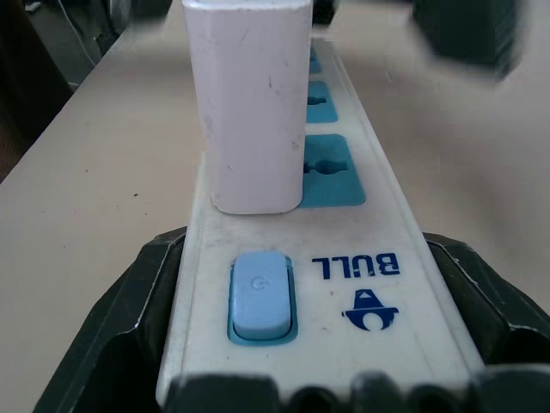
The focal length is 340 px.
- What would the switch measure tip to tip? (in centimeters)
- about 1.7 cm
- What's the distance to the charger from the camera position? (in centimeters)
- about 6.7 cm
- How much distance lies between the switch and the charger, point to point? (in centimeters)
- about 3.7 cm
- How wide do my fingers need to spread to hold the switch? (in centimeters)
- about 1.1 cm
